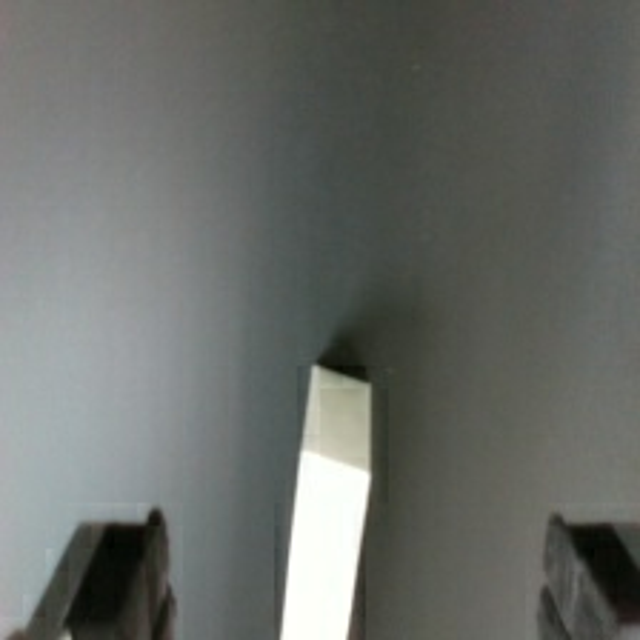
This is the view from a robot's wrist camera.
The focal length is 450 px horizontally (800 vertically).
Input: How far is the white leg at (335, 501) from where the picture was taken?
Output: roughly 13.1 centimeters
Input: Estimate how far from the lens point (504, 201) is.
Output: roughly 14.1 centimeters
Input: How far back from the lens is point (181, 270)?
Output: roughly 15.5 centimeters
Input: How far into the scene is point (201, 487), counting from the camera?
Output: roughly 17.6 centimeters
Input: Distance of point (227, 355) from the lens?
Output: roughly 16.1 centimeters
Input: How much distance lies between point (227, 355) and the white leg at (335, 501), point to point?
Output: roughly 5.4 centimeters
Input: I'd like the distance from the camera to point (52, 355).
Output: roughly 16.8 centimeters
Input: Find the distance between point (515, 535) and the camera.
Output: roughly 16.9 centimeters
